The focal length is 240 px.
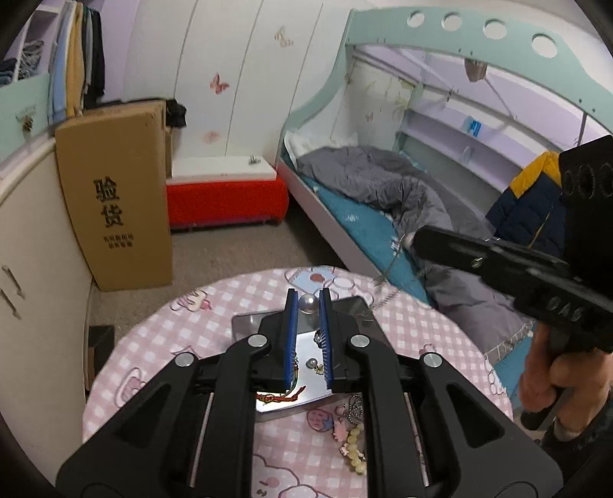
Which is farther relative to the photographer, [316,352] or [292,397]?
[316,352]

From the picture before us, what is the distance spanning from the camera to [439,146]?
1646 mm

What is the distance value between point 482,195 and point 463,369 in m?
1.639

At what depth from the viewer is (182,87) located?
1055mm

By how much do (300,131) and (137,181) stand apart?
1.211 metres

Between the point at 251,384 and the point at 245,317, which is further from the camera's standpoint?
the point at 245,317

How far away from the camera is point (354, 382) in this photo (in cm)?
6.5

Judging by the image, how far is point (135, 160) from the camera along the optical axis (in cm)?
63.7

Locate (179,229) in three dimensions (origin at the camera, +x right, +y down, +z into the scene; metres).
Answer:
(-0.820, -0.044, 1.351)

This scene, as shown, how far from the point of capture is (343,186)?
1.272 meters

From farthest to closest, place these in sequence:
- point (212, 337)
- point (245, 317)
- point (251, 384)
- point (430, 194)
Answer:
point (430, 194), point (212, 337), point (245, 317), point (251, 384)

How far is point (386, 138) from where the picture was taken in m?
1.990

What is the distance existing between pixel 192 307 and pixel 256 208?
1234 mm

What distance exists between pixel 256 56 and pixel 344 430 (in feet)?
5.459

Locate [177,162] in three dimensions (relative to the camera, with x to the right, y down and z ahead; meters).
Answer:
(-0.808, -0.457, 1.254)

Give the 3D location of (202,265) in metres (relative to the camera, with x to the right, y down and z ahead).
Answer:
(-0.579, 0.157, 1.205)

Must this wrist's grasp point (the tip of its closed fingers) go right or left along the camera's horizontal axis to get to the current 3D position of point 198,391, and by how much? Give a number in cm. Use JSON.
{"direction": "left", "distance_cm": 3.5}

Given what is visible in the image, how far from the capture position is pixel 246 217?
4.777 ft

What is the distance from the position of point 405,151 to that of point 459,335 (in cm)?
212.9

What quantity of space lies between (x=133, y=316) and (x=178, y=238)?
23.01 inches

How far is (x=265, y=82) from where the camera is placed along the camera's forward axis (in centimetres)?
127.6

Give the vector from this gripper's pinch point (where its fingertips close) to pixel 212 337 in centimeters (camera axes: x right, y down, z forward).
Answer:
(-10.9, 8.0, 10.6)

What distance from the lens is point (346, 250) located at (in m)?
1.067

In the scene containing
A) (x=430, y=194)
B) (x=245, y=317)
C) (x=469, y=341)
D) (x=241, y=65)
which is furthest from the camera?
(x=241, y=65)

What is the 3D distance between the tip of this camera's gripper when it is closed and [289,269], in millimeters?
224

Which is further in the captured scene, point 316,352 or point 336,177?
point 336,177

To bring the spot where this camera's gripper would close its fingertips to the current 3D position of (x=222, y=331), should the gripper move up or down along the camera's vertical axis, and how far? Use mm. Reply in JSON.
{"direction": "down", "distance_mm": 75}
